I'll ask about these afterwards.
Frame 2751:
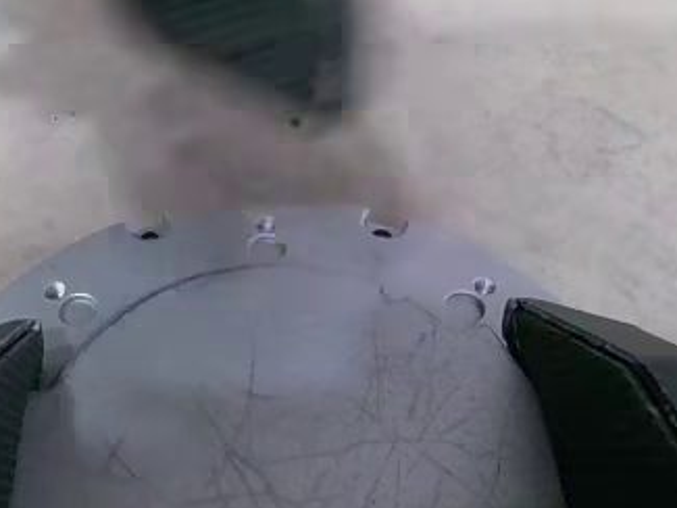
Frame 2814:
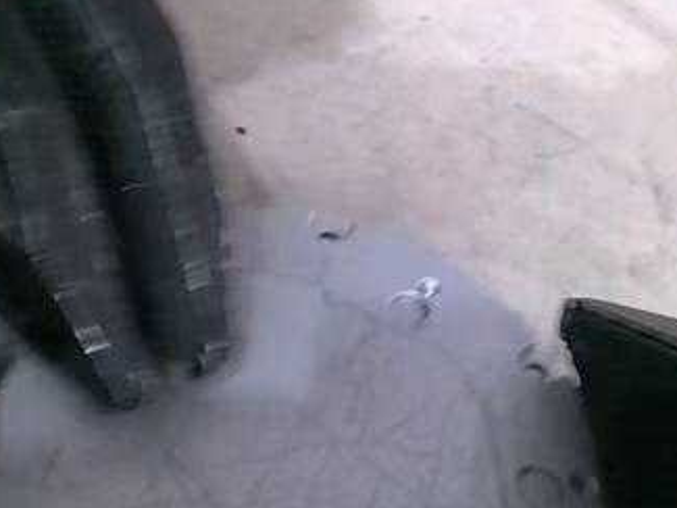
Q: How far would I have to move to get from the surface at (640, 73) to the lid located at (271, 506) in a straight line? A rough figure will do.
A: 15 cm
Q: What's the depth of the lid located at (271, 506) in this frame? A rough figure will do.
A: 8 cm
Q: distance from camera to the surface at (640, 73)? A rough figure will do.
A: 19 cm
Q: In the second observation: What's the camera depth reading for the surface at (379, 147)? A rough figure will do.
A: 17 cm
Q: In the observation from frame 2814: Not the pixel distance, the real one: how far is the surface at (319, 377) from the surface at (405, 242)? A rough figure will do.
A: 3 cm
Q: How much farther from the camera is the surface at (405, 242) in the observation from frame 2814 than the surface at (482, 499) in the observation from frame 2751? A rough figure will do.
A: 2 cm
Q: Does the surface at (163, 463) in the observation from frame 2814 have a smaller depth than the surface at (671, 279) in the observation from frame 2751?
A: yes
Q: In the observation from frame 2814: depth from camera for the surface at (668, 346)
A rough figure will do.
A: 8 cm
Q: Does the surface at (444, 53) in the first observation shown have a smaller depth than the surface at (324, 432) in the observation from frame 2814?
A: no
